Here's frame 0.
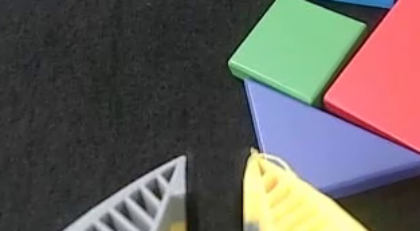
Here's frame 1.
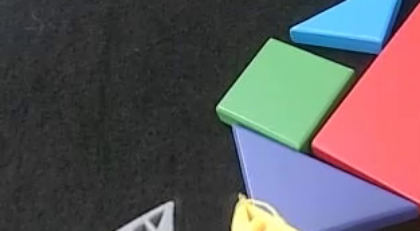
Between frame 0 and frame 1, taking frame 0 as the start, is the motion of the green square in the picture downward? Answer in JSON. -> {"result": "yes"}
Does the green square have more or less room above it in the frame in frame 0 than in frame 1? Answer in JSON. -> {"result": "less"}
